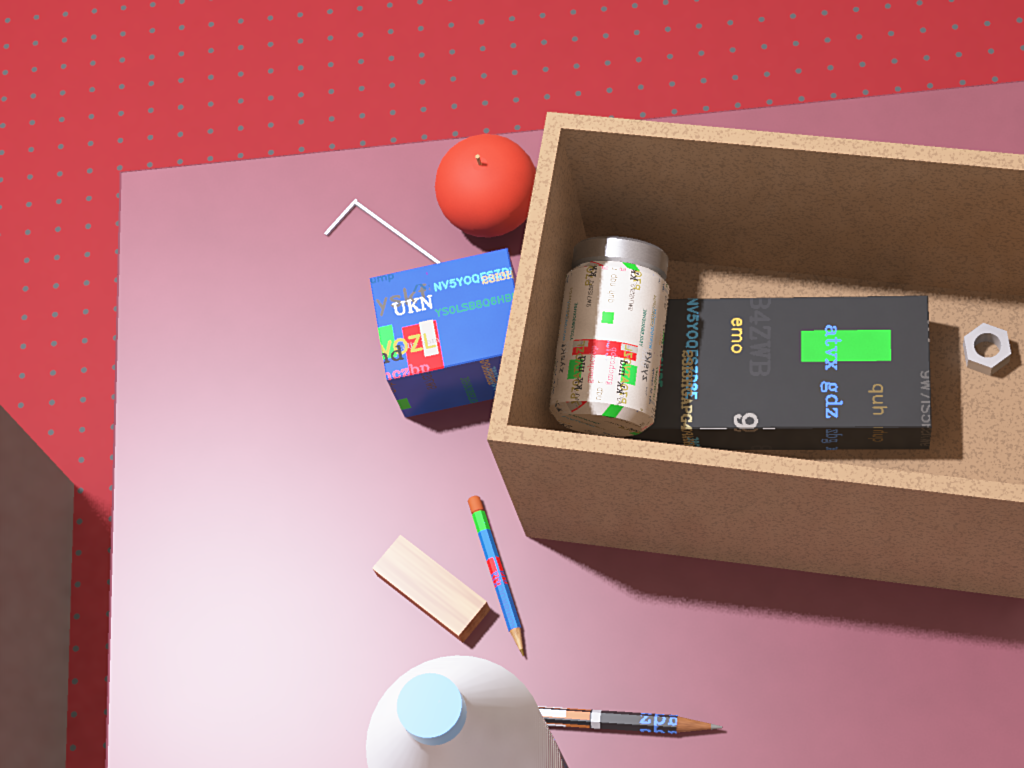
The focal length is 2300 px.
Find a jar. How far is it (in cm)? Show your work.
Pixel: (610, 337)
Opposite edges: (559, 329), (662, 342)
Span in pixels = sqrt((662 - 559)^2 + (342 - 329)^2) = 104 px
Actual span ≈ 6.0 cm
Distance from the camera = focal length * actual span / span in pixels = 2300 * 6.0 / 104 = 132.7 cm
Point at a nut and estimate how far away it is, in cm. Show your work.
Pixel: (988, 336)
Opposite edges: (963, 341), (1009, 357)
Span in pixels = sqrt((1009 - 963)^2 + (357 - 341)^2) = 49 px
Actual span ≈ 2.9 cm
Distance from the camera = focal length * actual span / span in pixels = 2300 * 2.9 / 49 = 136.1 cm
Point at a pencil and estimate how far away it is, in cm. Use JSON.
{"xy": [622, 720], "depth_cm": 133.4}
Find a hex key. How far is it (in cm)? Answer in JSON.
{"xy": [382, 223], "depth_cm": 148.2}
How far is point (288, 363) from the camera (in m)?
1.46
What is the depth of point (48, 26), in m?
2.30
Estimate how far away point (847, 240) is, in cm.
137.5
